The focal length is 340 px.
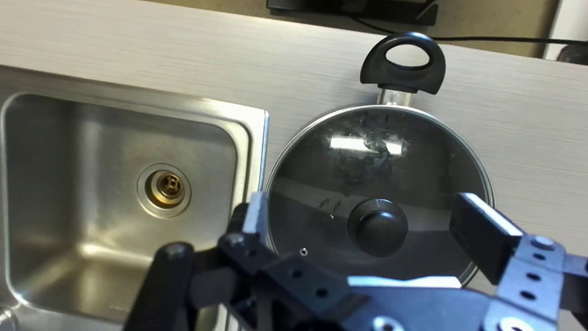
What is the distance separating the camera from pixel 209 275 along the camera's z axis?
0.111 m

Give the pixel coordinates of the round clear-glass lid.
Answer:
(390, 172)

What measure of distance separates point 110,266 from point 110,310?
0.460 ft

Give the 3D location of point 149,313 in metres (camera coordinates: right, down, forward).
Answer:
(-0.036, 0.037, 0.085)

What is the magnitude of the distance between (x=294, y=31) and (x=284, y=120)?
0.125 metres

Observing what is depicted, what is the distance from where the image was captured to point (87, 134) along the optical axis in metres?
0.716

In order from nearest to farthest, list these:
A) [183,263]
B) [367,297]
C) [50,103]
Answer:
[367,297]
[183,263]
[50,103]

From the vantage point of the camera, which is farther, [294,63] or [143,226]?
[143,226]

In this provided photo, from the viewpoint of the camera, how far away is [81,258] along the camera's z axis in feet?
2.424

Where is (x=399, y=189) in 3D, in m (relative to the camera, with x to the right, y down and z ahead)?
(0.127, 0.027, 0.405)

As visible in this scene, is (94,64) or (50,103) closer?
(94,64)

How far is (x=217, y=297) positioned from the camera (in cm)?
11.6

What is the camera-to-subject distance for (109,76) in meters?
0.508

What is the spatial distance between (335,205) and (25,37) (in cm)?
52.4

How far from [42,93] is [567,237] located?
80.6 centimetres

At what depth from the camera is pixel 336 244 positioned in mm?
423

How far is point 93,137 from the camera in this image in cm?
72.0

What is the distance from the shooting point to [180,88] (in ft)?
1.646
